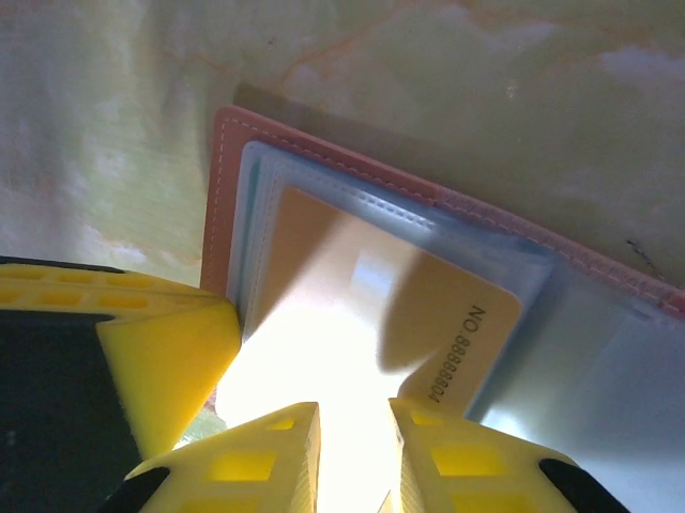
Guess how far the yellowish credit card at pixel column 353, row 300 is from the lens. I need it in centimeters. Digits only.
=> 9.7
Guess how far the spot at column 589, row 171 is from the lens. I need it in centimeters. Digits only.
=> 7.6
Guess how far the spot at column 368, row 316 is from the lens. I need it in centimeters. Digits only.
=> 9.7
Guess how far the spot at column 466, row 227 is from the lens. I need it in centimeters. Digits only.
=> 8.4
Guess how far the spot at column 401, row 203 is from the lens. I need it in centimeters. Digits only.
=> 8.8
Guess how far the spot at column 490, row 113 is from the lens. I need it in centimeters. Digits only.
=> 8.1
